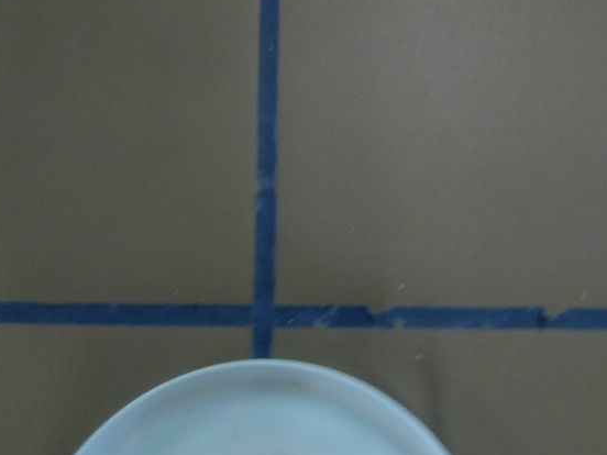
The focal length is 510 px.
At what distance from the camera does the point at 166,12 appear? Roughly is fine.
I'd say 26 centimetres.
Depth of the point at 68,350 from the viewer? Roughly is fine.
Depth: 23 centimetres.
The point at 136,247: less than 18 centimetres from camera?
Nope.
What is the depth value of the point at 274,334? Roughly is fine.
Maybe 23 centimetres.
